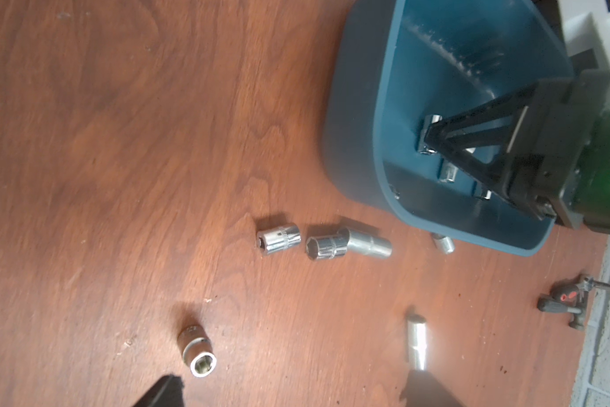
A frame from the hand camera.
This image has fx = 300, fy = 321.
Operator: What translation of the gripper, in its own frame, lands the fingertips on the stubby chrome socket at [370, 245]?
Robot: 55 mm to the right, then 39 mm down, then 131 mm forward.
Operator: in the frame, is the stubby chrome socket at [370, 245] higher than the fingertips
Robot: Yes.
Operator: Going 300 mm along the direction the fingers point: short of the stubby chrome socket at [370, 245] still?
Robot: No.
